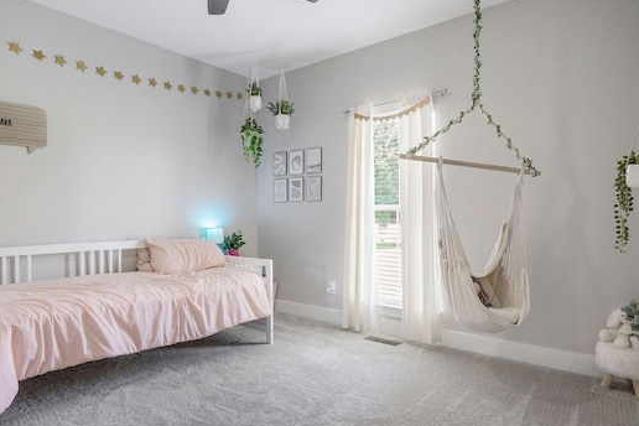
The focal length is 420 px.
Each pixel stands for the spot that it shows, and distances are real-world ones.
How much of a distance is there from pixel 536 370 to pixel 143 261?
3098mm

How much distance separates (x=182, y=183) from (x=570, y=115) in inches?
127

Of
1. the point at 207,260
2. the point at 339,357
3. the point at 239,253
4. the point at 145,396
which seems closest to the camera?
the point at 145,396

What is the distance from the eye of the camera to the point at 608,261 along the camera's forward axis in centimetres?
266

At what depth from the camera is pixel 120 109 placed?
11.6 feet

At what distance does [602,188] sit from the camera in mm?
2681

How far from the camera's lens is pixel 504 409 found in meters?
2.23

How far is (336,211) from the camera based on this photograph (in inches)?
159

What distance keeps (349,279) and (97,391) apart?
2.15 meters

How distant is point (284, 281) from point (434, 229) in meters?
1.82

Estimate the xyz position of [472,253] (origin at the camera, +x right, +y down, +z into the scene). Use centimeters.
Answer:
(117, 31, 320)

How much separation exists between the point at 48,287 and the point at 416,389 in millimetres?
2379

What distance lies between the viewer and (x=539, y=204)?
2.90 metres

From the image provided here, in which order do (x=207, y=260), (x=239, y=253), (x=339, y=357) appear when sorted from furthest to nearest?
1. (x=239, y=253)
2. (x=207, y=260)
3. (x=339, y=357)

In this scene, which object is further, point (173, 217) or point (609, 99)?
point (173, 217)

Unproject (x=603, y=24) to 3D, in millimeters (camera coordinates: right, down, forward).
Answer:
(1791, -1189, 2691)

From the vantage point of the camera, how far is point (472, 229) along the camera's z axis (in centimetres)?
320

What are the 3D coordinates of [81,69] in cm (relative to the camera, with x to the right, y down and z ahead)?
(-188, -112, 329)

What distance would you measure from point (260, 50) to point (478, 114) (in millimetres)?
2036

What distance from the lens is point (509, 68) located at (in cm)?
305

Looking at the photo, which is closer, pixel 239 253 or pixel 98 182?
pixel 98 182

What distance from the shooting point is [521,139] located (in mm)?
2987

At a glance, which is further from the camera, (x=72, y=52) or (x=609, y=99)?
(x=72, y=52)
